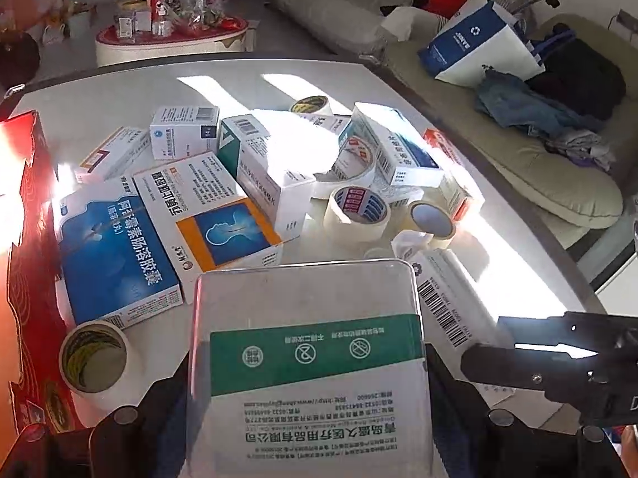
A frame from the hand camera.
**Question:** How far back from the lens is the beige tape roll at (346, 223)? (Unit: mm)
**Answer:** ~277 millimeters

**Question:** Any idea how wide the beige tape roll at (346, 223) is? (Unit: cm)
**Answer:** ~5.2 centimeters

